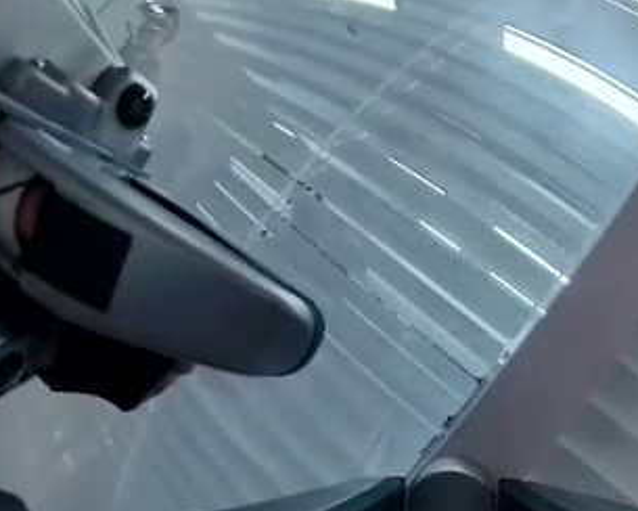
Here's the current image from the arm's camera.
(1) Farther one, the spot at pixel (x=448, y=122) or the small grey round wand at (x=450, y=503)? Use a full sentence.
Solution: Given the spot at pixel (x=448, y=122) and the small grey round wand at (x=450, y=503), the farther one from the lens is the spot at pixel (x=448, y=122).
(2) does the spot at pixel (x=310, y=380) sit closer to the lens than the spot at pixel (x=477, y=348) does
True or false?
Solution: false
(3) Determine the distance from the small grey round wand at (x=450, y=503) to the spot at pixel (x=634, y=275). Use a full sentence.
Solution: Measured point to point, the small grey round wand at (x=450, y=503) and the spot at pixel (x=634, y=275) are 116 millimeters apart.
(4) How far off is the spot at pixel (x=321, y=86) from whoever took this picture? Use a full sentence.
Solution: Seen from the camera, the spot at pixel (x=321, y=86) lies at a depth of 260 millimeters.
(5) At what distance from the camera does the spot at pixel (x=450, y=283) appear? Use a full sentence.
Solution: From the viewpoint of this photo, the spot at pixel (x=450, y=283) is 157 millimeters away.
